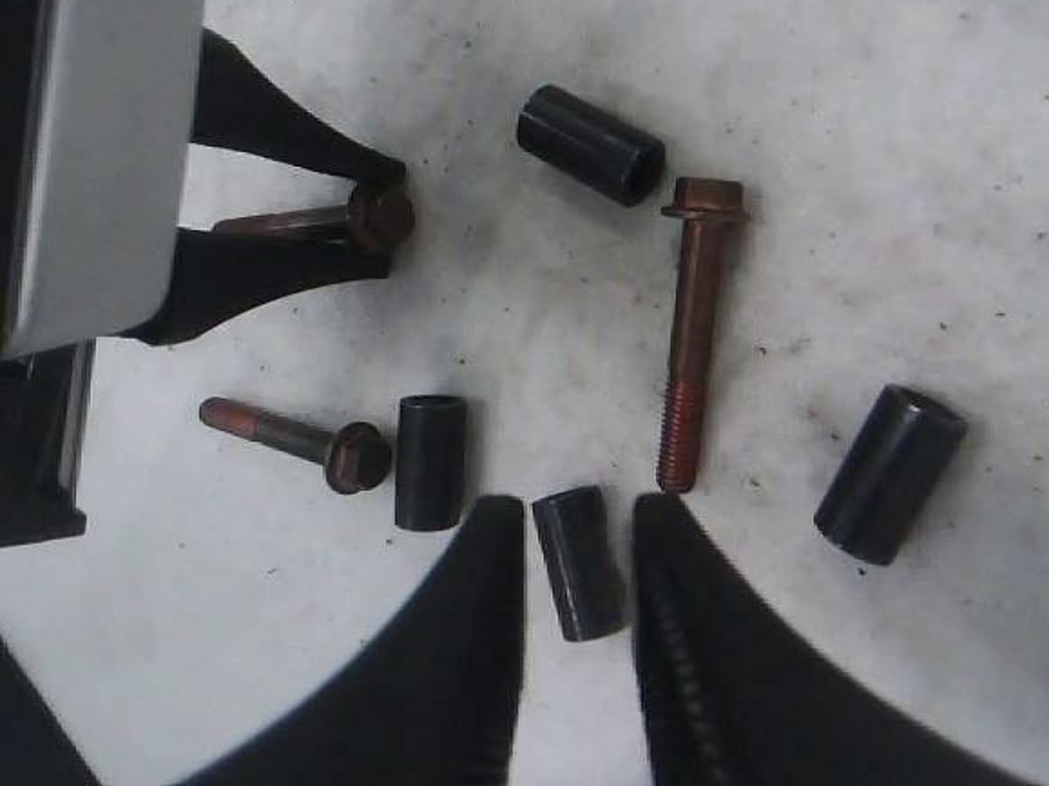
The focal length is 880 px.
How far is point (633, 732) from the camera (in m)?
0.220
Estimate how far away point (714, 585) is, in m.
0.091
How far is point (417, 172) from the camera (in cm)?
24.7
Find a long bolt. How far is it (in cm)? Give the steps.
Location: (709, 205)
Endpoints: (699, 456), (707, 180)
Size in the image = sqrt((707 - 699)**2 + (456 - 180)**2) = 276 px
Actual size ~ 6.5 cm
Distance from the camera = focal length * actual size / size in the image = 880 * 6.5 / 276 = 20.7 cm
